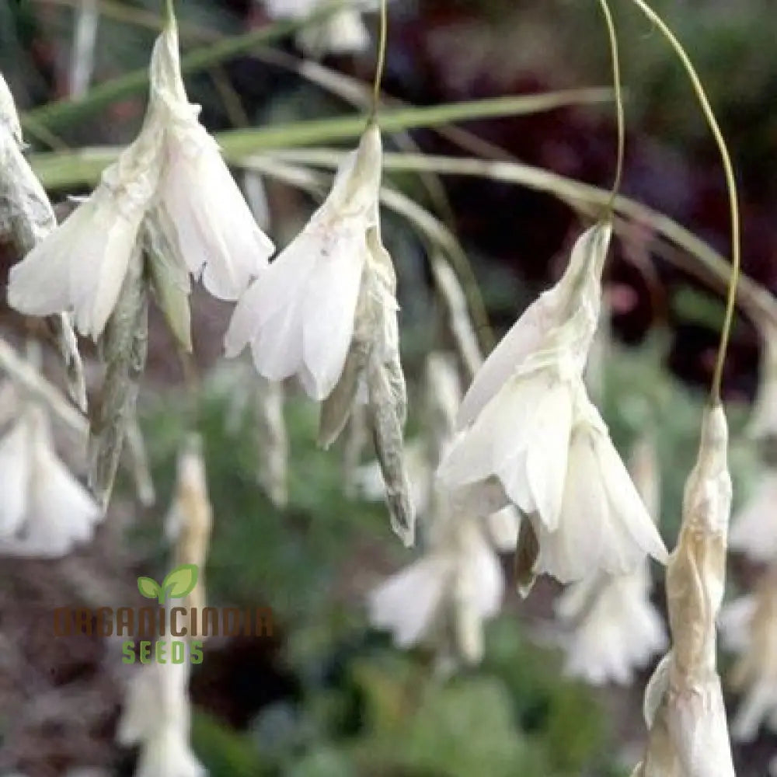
the green stem located at column 140, row 77 depth (from camera): 16 inches
dist the flower petal located at column 411, row 599 to the green stem located at column 140, row 77: 6 inches
depth reading for the flower petal located at column 411, row 599: 20 inches
measured distance pixel column 524, row 558 to pixel column 266, row 409: 5 inches
pixel column 266, row 409 distance from lens: 18 inches
extra camera distance pixel column 35, row 541 compared to pixel column 524, row 558: 7 inches
pixel column 174, row 663 z distance from camera: 19 inches
